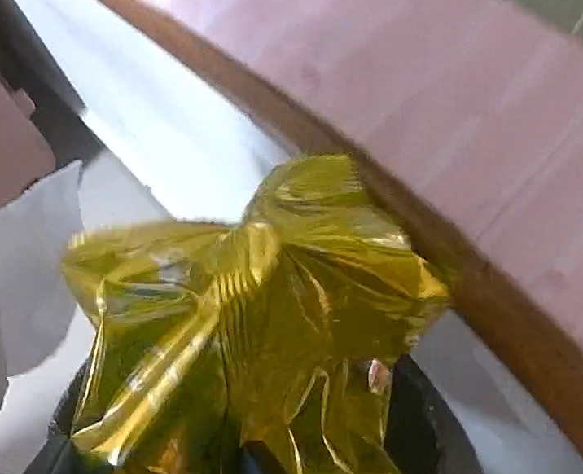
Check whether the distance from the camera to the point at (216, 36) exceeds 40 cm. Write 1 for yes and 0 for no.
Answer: 0
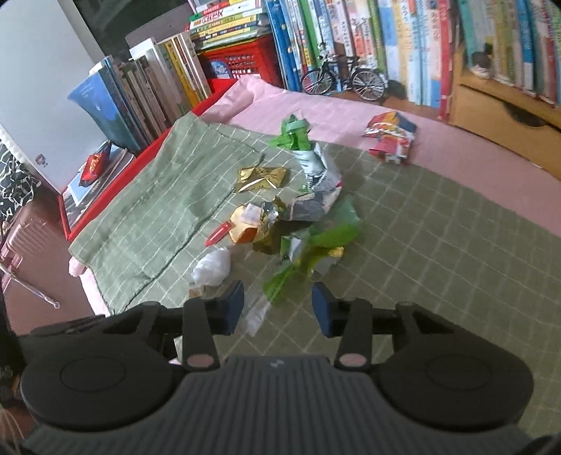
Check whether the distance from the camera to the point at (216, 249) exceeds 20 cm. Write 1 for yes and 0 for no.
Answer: 1
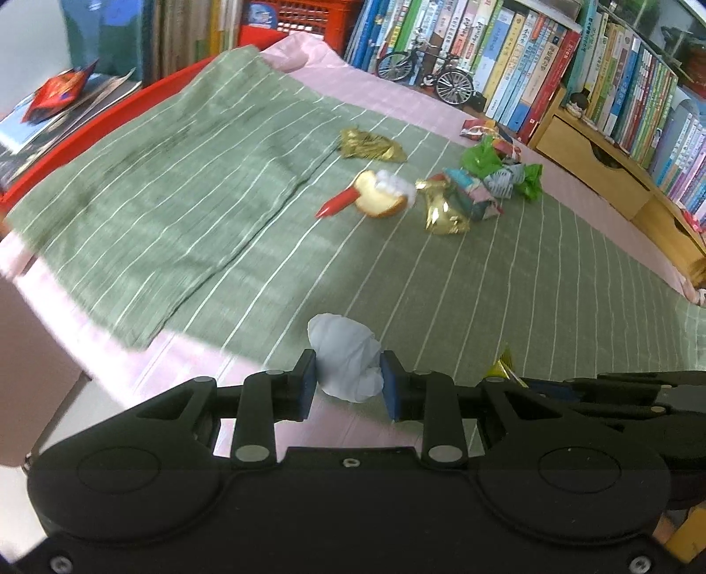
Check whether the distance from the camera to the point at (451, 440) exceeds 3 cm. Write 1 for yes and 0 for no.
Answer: 1
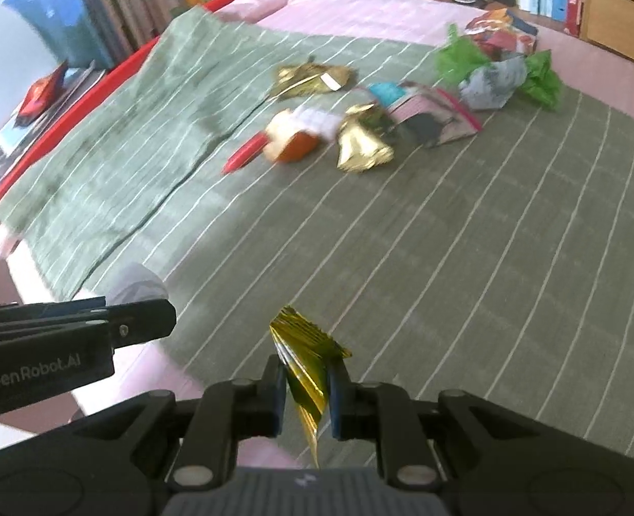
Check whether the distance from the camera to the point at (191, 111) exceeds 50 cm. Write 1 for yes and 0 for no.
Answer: 0
